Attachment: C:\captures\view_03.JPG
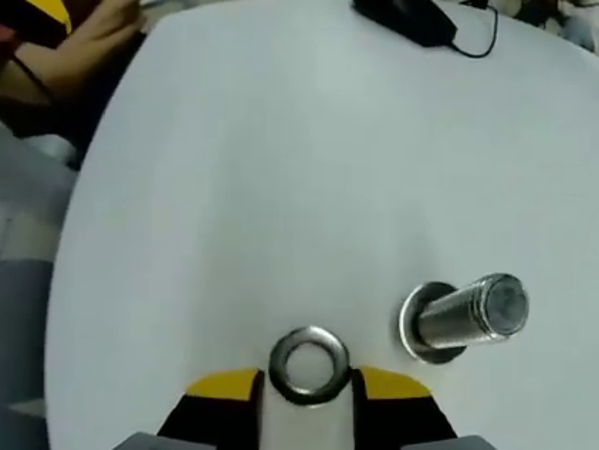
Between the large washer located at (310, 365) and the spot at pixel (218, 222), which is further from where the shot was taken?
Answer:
The spot at pixel (218, 222).
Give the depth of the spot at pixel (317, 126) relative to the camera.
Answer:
Roughly 7.0 inches.
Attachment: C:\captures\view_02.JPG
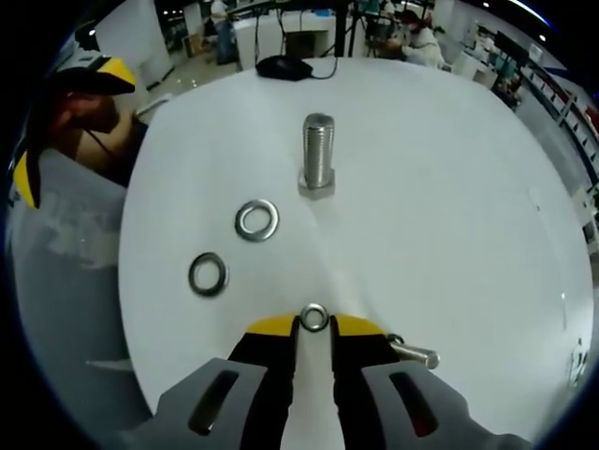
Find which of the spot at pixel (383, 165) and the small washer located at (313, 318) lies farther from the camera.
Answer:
The spot at pixel (383, 165).
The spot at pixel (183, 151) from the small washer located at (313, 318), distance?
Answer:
Roughly 9.1 inches.
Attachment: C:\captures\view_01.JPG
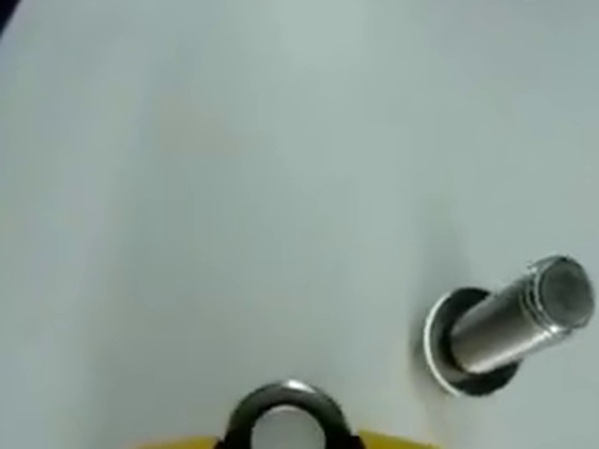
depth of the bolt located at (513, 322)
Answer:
Roughly 3.9 inches.
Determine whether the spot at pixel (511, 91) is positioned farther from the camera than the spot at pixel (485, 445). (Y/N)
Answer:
Y.
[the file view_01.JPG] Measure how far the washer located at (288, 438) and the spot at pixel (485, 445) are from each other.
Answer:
Roughly 2.6 inches.
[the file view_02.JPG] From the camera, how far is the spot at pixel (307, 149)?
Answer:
Roughly 4.8 inches.
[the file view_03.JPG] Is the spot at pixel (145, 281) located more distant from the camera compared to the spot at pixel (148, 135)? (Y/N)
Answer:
N.
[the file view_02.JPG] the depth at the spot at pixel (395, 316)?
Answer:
Roughly 4.8 inches.
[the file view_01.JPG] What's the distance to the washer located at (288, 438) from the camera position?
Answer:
Roughly 5.2 inches.
